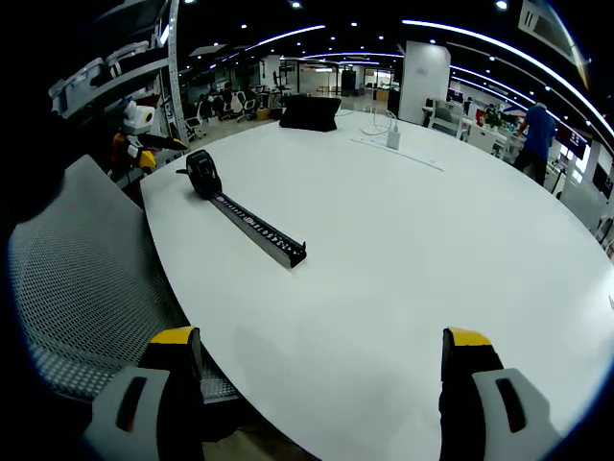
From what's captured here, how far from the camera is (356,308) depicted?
0.188 metres

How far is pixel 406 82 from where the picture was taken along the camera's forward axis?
12.494 ft

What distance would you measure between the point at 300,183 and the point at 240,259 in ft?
0.630

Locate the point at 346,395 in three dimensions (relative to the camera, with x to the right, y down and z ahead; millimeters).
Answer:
(26, 129, 127)

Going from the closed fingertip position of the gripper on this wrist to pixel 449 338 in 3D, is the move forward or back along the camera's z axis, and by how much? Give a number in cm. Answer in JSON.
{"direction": "back", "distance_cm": 4.5}

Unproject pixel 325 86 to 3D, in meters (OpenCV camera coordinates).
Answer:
(0.330, -4.516, 4.990)

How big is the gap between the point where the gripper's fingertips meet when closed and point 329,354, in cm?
5.1

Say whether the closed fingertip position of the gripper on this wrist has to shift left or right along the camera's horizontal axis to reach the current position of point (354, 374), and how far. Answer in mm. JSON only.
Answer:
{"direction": "right", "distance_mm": 29}

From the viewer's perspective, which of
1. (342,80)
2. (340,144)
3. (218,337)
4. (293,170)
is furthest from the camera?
(342,80)

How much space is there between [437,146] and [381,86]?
19.929 ft

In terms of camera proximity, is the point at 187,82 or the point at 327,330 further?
the point at 187,82

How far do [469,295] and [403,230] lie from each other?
0.131 metres

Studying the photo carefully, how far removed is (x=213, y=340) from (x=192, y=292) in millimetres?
68

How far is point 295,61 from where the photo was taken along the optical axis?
4360 mm

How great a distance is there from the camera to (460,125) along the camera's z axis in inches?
77.66

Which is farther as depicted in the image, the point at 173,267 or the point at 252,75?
the point at 252,75

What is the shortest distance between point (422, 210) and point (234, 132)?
13.457ft

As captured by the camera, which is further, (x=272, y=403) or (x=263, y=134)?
(x=263, y=134)

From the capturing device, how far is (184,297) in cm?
19.3

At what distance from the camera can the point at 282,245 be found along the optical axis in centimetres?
23.5

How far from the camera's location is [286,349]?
0.159 meters

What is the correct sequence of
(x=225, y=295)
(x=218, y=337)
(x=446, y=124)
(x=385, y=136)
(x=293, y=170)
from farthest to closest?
(x=446, y=124)
(x=385, y=136)
(x=293, y=170)
(x=225, y=295)
(x=218, y=337)

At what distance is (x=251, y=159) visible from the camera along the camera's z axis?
18.56 inches

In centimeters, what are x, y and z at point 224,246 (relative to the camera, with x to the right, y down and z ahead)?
(-11.9, 1.4, 25.2)

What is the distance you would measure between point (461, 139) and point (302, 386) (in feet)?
11.066

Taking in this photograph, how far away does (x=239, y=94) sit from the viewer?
3876 mm

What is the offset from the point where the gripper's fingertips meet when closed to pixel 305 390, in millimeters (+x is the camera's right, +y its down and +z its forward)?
(-12, 64, 6)
